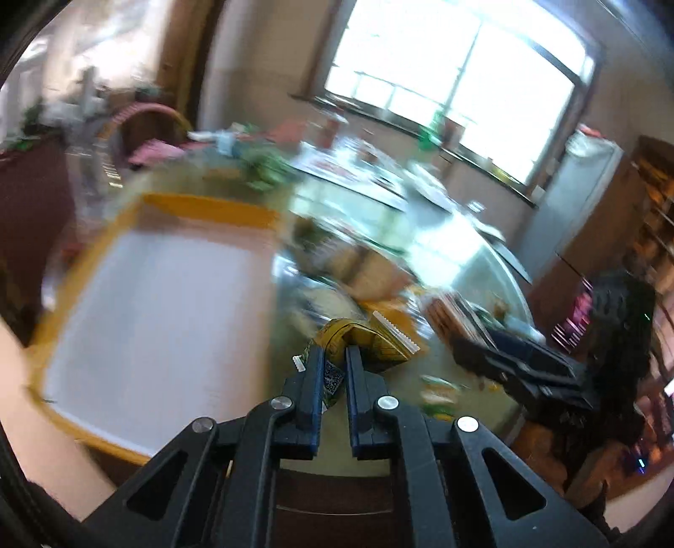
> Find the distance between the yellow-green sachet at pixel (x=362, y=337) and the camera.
123 millimeters
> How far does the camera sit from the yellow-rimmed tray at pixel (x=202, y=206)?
317 millimeters
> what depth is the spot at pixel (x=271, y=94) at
1420 millimeters
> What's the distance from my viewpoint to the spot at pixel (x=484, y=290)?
507 millimeters
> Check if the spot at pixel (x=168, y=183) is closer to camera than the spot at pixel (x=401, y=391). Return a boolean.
False
